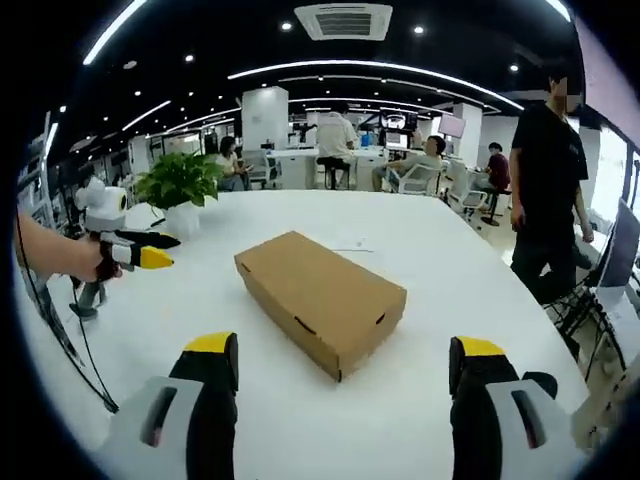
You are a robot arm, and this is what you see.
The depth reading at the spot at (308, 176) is 327.6 cm.
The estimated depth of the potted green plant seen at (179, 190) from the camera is 56.7 cm.
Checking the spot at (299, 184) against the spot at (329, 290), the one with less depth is the spot at (329, 290).
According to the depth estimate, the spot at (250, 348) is 31.0 cm from the camera.
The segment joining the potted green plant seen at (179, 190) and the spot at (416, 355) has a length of 81.6 cm.
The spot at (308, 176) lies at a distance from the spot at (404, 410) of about 337.6 cm.
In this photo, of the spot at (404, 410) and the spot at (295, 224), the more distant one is the spot at (295, 224).
